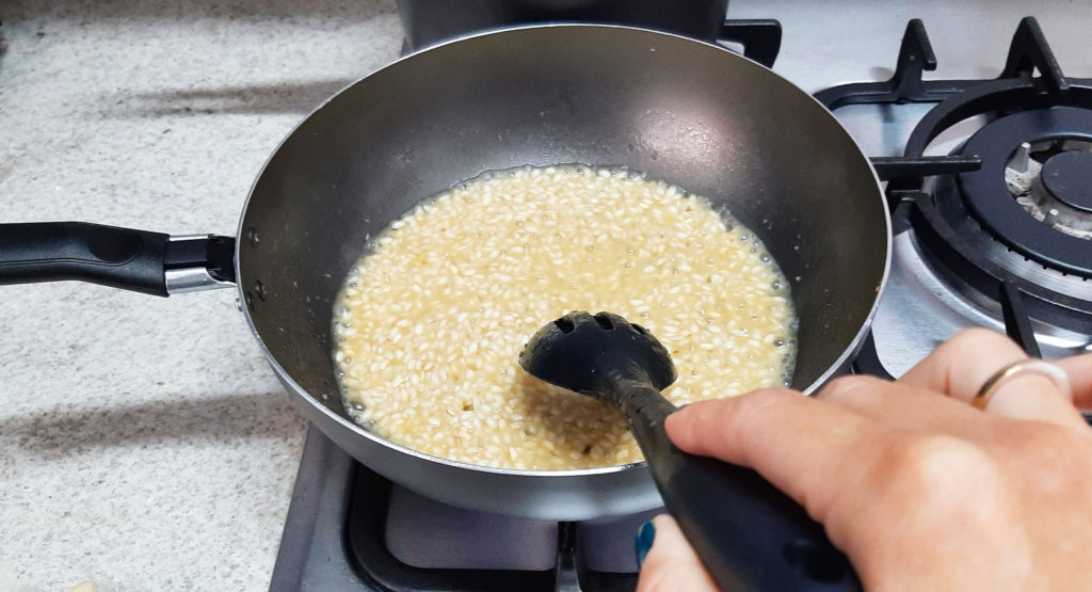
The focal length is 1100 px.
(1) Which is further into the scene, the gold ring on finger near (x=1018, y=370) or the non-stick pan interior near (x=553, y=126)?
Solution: the non-stick pan interior
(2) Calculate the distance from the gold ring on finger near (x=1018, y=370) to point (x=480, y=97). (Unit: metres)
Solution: 0.335 m
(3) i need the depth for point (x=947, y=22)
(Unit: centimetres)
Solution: 62.0 cm
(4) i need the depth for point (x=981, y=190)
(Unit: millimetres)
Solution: 479 mm
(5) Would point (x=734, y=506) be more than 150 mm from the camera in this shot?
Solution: yep
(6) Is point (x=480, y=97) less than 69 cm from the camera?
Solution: yep
